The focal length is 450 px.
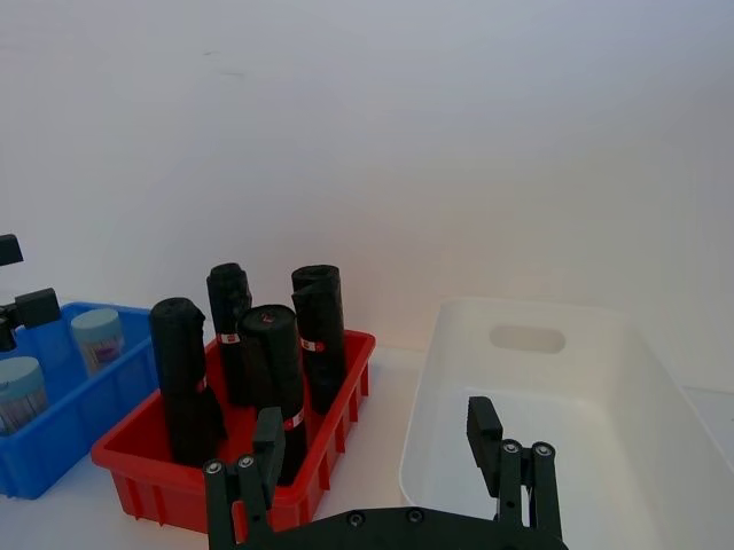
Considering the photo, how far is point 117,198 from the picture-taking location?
66.6cm

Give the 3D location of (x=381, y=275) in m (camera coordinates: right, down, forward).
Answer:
(0.022, 0.000, 0.597)

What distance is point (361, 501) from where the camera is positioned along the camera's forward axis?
39.4 cm

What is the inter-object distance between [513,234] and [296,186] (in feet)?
0.903

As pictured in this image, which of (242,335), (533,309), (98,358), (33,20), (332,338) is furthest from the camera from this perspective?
(33,20)

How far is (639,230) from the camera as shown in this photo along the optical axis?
490mm

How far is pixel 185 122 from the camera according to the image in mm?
591

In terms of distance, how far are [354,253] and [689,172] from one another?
37.9 cm

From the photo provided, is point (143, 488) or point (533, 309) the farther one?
point (533, 309)

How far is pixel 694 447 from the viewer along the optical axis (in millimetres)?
309

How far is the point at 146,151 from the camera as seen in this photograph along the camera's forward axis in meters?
0.624

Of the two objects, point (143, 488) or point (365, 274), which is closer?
point (143, 488)

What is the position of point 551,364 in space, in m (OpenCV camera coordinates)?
(0.207, 0.100, 0.500)

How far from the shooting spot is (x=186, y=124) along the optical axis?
0.592 meters

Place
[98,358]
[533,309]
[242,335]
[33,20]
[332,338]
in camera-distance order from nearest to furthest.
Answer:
[242,335] → [332,338] → [533,309] → [98,358] → [33,20]

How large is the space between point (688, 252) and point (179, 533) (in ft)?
1.856

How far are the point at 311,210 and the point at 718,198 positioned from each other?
451 mm

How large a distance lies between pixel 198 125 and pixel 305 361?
34.7 centimetres

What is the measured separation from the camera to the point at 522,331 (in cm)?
49.9

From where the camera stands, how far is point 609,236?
50.0cm

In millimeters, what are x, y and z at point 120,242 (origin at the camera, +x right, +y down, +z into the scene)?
(-378, -51, 695)

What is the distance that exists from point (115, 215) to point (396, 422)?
0.517m

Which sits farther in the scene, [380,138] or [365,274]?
[365,274]
